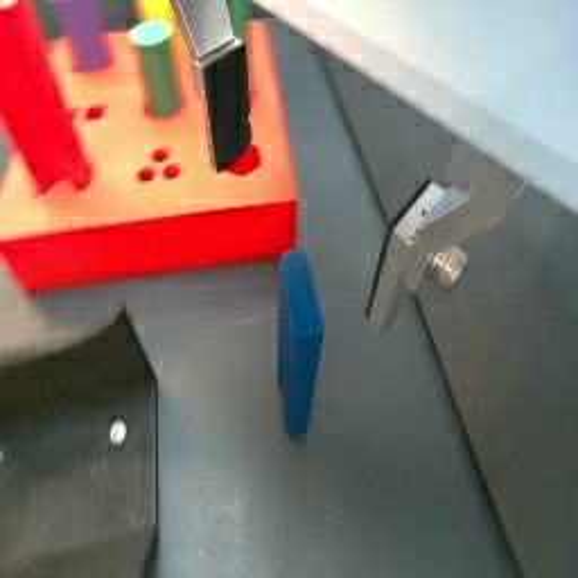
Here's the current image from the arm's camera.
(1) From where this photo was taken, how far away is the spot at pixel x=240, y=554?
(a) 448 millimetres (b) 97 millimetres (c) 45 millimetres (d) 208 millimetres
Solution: (d)
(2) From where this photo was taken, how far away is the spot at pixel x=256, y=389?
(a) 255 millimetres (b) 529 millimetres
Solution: (a)
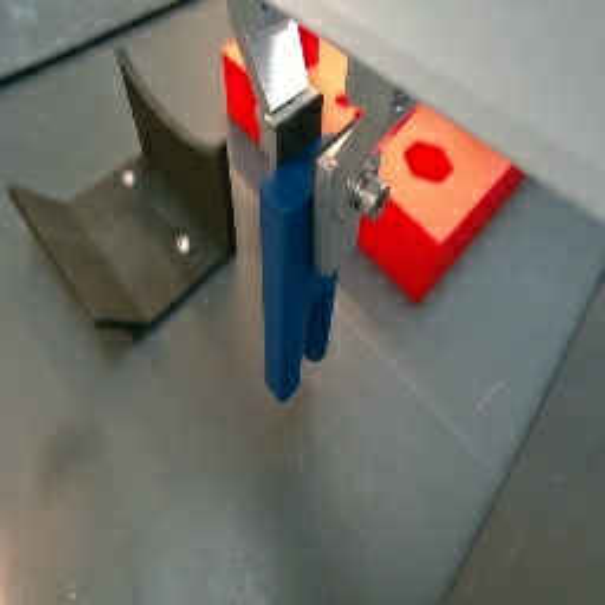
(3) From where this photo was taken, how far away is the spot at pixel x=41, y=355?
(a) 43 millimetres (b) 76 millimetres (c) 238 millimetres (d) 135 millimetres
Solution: (c)
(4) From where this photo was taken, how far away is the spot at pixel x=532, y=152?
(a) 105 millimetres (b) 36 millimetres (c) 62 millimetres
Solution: (c)
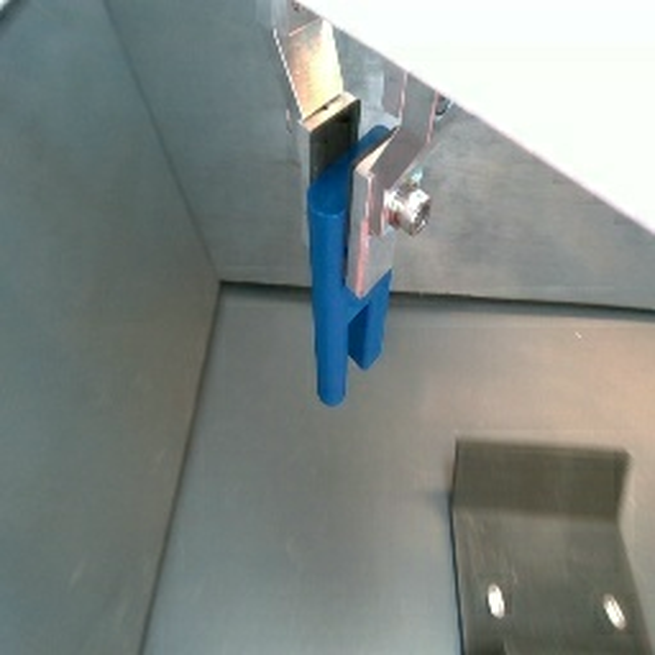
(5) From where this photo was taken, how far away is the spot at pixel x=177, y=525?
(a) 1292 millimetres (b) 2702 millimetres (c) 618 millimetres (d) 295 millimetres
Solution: (d)
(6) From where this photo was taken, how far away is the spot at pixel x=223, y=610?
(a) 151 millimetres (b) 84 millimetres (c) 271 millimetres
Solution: (c)
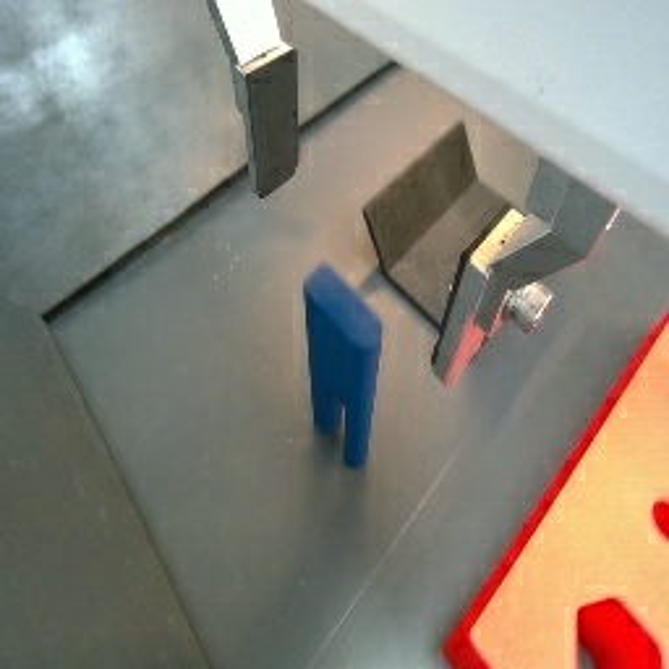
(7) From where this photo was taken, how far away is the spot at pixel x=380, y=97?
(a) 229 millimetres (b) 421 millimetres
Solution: (b)
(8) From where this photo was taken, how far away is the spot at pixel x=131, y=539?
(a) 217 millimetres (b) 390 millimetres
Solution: (a)
